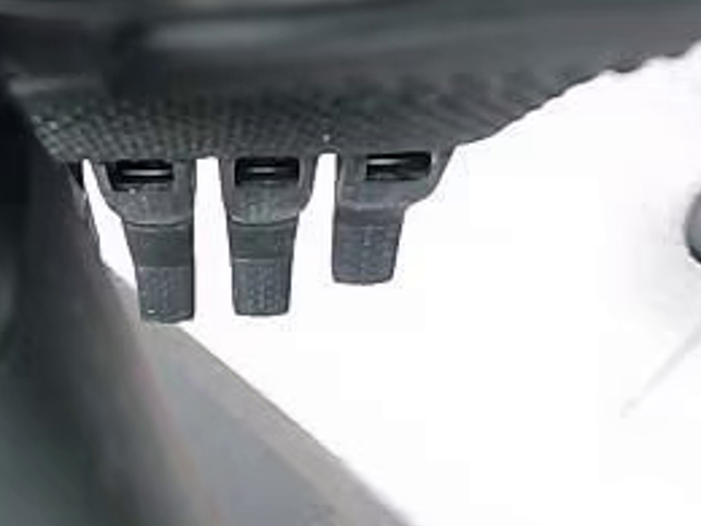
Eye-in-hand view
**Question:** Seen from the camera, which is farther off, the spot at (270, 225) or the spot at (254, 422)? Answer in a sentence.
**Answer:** In terms of distance to the camera, between the spot at (270, 225) and the spot at (254, 422) the larger belongs to the spot at (254, 422).

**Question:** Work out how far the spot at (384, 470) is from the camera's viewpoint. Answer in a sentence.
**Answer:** Relative to the camera, the spot at (384, 470) sits at a depth of 61.5 cm.

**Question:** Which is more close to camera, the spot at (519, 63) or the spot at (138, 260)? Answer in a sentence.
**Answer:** For the spot at (519, 63) versus the spot at (138, 260), closer to the camera is the spot at (519, 63).

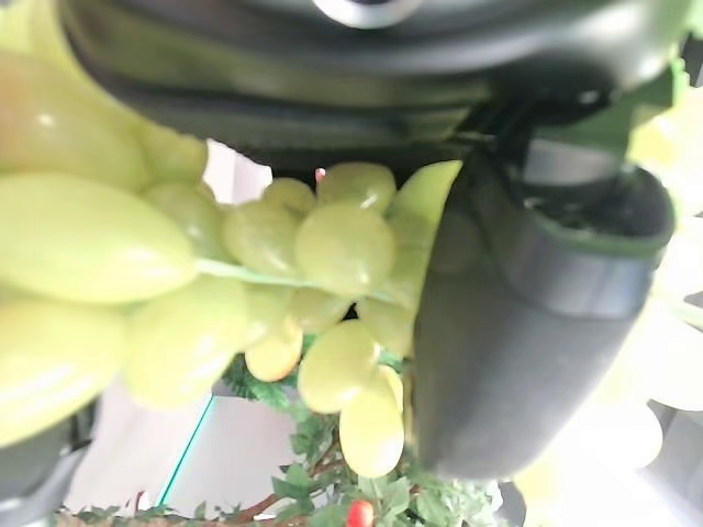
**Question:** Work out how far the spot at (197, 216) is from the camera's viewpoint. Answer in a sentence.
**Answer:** Relative to the camera, the spot at (197, 216) sits at a depth of 7.6 cm.

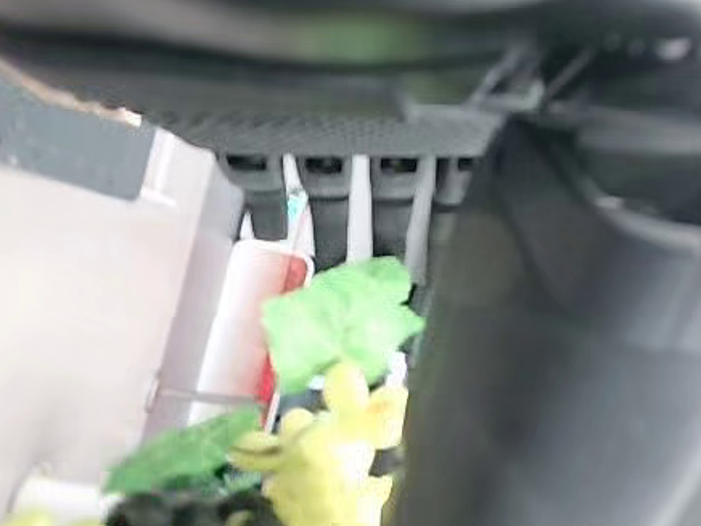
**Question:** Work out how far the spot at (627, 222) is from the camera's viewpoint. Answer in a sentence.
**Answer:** Relative to the camera, the spot at (627, 222) sits at a depth of 5.2 cm.

